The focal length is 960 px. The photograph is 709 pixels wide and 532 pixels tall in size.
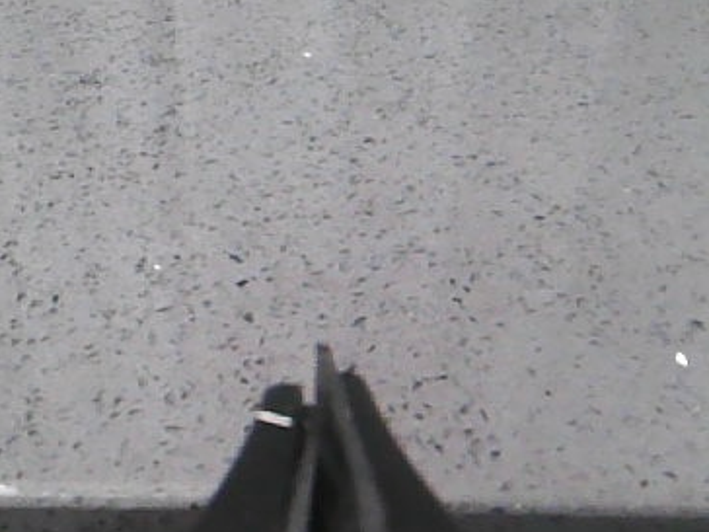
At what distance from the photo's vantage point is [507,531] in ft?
0.571

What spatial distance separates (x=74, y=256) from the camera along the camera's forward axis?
0.708ft

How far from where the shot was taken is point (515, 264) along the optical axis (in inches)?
8.69

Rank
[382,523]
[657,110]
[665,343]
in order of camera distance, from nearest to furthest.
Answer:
[382,523]
[665,343]
[657,110]

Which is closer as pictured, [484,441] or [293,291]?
[484,441]

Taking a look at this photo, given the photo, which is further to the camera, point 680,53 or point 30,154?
point 680,53

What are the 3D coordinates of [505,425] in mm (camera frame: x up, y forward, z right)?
(-30, 185, 28)

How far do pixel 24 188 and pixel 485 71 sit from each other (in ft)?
0.461

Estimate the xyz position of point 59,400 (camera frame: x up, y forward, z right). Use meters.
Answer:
(-0.026, 0.183, -0.056)

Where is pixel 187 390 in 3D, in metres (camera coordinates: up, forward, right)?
(-0.024, 0.187, -0.032)

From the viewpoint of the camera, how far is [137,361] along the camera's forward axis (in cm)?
19.2

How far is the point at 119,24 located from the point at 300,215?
0.391ft

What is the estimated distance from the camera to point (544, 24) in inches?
12.50

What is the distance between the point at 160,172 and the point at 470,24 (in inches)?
5.03

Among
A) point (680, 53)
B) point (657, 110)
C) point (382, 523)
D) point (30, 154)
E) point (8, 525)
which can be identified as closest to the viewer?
point (382, 523)

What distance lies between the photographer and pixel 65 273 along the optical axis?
0.211m

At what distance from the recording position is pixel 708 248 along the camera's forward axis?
228 millimetres

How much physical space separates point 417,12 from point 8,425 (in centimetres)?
20.2

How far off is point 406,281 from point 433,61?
0.105m

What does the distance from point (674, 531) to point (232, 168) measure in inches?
5.19

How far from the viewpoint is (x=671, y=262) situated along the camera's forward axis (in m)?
0.224

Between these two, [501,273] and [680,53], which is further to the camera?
[680,53]

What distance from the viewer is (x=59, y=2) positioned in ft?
1.036
